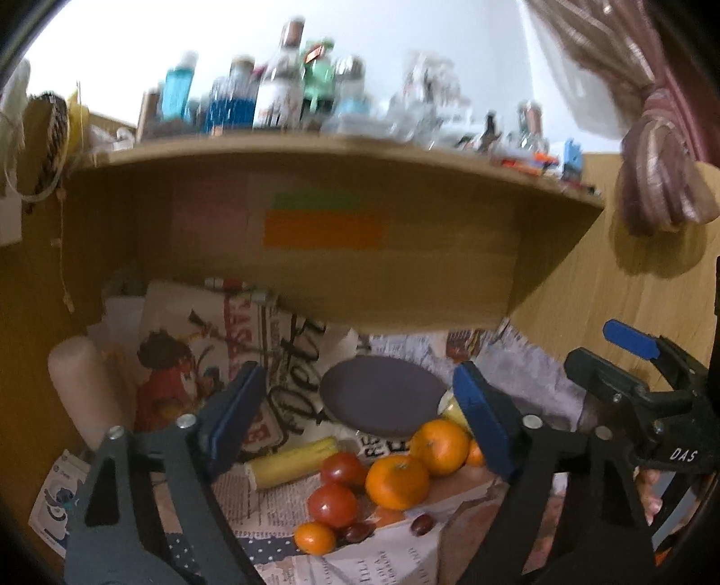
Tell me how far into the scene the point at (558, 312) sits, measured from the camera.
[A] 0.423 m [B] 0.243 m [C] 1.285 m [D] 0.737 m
A
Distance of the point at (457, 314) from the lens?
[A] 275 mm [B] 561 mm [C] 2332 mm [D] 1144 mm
B
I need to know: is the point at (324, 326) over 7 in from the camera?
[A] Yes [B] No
A
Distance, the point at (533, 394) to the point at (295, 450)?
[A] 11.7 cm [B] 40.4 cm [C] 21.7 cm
B
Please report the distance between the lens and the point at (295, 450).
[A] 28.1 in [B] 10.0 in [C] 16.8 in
B
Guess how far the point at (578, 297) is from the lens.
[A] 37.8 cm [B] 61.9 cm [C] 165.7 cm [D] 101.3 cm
A
